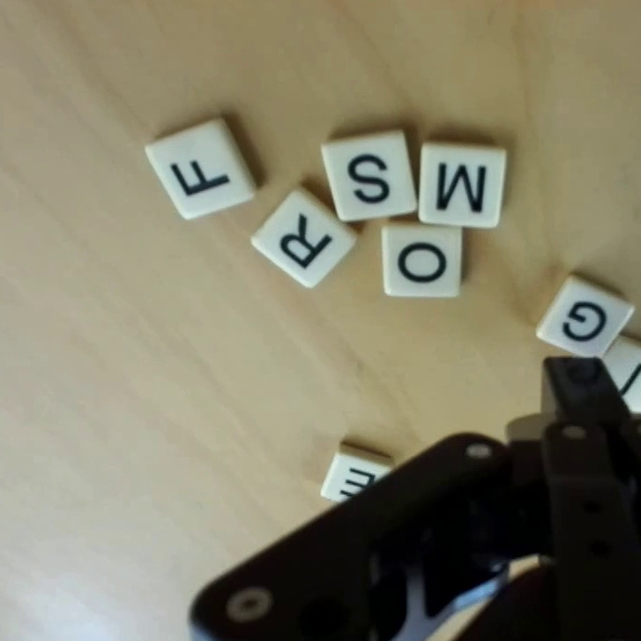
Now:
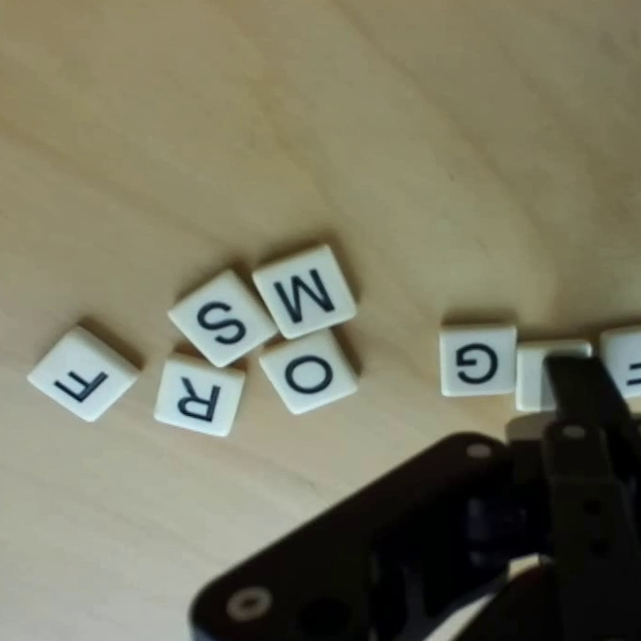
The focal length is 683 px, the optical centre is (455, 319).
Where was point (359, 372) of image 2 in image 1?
[465, 280]
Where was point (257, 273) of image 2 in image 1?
[427, 147]
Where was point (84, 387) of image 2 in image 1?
[199, 182]
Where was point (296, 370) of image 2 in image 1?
[412, 254]
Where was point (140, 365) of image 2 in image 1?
[260, 183]
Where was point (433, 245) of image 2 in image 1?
[594, 191]
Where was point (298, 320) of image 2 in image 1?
[442, 208]
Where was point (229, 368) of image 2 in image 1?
[348, 225]
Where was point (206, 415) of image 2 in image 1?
[304, 260]
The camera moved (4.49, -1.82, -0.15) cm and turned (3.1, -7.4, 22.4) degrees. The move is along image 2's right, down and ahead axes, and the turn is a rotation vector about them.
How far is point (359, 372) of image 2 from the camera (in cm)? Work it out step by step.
In image 1: (465, 280)
Lens distortion: small
Corrected for the turn = (465, 280) rotated by (-3.1, 7.4, -22.4) degrees = (543, 298)
Shift in x = 543 − 359 = 184 px
Pixels from centre = 543 − 455 = 88 px
Depth = (focal length × move right − pixels from centre × move ahead) ÷ shift = (683 × 4.49 − 88 × (-0.15)) ÷ 184 = (3066.67 − (-13.2)) ÷ 184 = 3079.87 ÷ 184 = 16.7 cm
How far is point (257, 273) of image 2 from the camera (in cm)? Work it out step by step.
In image 1: (427, 147)
Lens distortion: small
Corrected for the turn = (427, 147) rotated by (-3.1, 7.4, -22.4) degrees = (457, 192)
Shift in x = 457 − 257 = 200 px
Pixels from centre = 457 − 455 = 2 px
Depth = (focal length × move right − pixels from centre × move ahead) ÷ shift = (683 × 4.49 − 2 × (-0.15)) ÷ 200 = (3066.67 − (-0.3)) ÷ 200 = 3066.97 ÷ 200 = 15.3 cm
